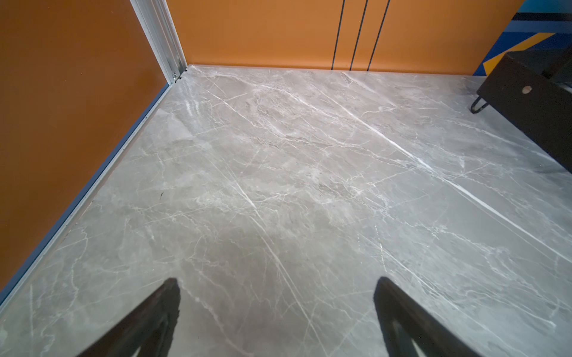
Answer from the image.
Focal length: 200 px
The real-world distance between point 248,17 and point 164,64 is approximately 0.187 m.
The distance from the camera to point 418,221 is 0.201 m.
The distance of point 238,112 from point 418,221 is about 0.268 m.
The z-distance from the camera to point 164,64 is 0.401 m.
